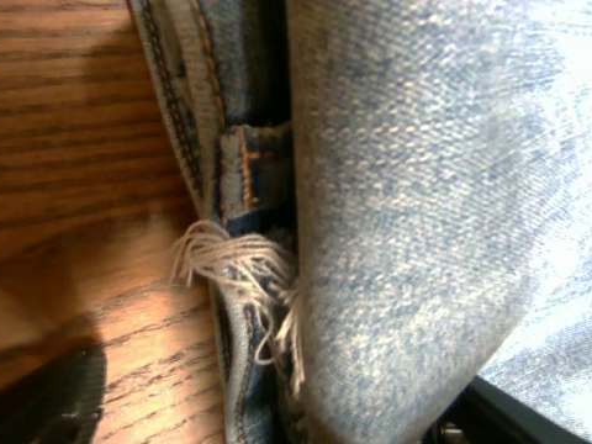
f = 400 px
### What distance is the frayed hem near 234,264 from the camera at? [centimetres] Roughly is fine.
7

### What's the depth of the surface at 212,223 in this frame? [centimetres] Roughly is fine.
8

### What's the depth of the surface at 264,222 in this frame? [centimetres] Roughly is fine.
8

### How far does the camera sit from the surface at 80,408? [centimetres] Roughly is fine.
8

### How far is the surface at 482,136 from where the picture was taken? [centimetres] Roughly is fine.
7

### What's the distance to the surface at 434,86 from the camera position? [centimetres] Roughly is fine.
6

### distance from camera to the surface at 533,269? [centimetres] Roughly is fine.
9

